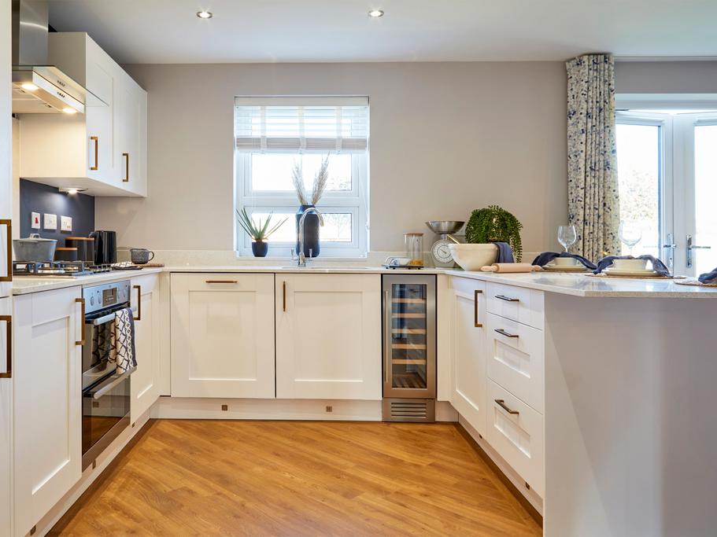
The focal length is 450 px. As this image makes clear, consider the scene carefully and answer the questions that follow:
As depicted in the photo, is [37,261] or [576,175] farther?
[576,175]

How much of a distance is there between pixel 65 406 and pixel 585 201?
124 inches

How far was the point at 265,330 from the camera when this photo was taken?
2700mm

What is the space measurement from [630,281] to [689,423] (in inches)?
19.2

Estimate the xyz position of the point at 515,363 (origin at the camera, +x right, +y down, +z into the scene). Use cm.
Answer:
(61, 37, 177)

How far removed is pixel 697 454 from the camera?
1383mm

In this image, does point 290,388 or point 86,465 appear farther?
point 290,388

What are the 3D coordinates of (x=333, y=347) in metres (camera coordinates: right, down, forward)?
(-0.15, 0.47, 2.70)

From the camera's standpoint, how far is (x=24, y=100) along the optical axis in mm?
2151

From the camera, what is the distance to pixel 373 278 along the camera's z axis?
271cm

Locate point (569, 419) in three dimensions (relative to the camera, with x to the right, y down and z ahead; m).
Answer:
(0.68, 0.48, 1.44)

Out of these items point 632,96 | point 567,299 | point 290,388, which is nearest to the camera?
point 567,299

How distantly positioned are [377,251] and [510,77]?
158 centimetres

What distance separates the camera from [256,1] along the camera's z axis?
2.47 metres

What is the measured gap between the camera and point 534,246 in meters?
3.27

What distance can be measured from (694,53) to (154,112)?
3.80 metres

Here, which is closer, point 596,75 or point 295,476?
point 295,476

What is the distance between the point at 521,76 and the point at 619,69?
70cm

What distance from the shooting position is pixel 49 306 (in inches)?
61.4

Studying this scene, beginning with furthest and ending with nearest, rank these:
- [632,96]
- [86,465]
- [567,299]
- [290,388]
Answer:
[632,96], [290,388], [86,465], [567,299]

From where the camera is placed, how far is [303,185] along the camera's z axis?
3331 mm

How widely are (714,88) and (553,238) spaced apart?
1570 millimetres

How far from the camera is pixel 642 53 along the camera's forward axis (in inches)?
122
